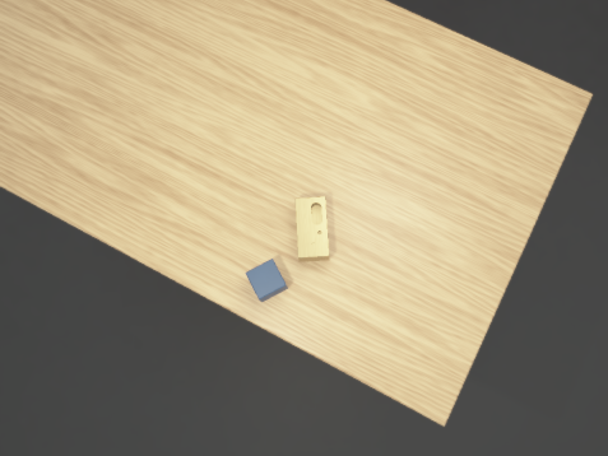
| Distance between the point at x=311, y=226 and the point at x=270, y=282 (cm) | 9.7 cm |
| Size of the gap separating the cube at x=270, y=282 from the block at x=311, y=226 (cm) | 3.1 cm |
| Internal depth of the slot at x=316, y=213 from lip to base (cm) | 1.4 cm |
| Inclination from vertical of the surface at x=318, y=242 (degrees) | 89° |
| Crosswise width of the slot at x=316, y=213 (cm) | 1.5 cm |
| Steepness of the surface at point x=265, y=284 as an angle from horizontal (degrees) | 0° |
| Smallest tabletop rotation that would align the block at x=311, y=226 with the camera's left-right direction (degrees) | 87° |
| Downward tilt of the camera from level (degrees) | 77° |
